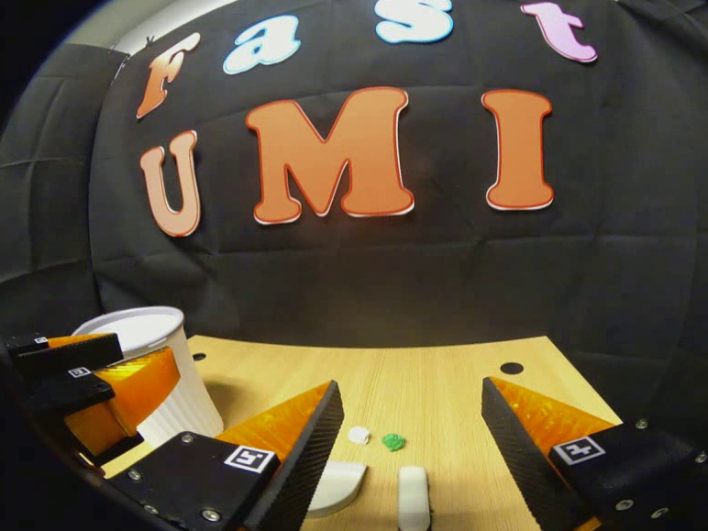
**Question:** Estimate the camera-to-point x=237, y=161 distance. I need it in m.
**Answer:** 0.473 m

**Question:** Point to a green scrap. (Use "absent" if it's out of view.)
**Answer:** x=392, y=441

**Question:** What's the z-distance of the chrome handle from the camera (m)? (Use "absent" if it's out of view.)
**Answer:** absent

